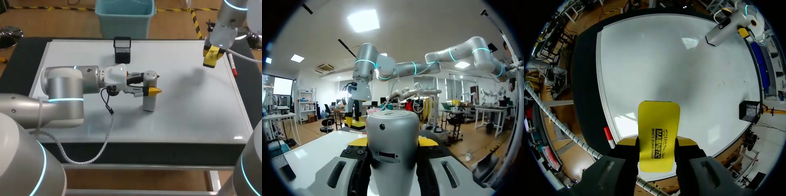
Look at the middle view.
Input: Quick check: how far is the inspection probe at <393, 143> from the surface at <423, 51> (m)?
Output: ~3.12 metres
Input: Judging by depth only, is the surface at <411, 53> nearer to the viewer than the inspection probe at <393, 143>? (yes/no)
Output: no
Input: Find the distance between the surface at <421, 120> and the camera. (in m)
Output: ~4.02 metres
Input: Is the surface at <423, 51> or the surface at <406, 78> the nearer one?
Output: the surface at <423, 51>
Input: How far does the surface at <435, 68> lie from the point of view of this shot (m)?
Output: ~0.53 metres
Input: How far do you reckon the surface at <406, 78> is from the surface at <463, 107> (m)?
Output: ~3.77 metres
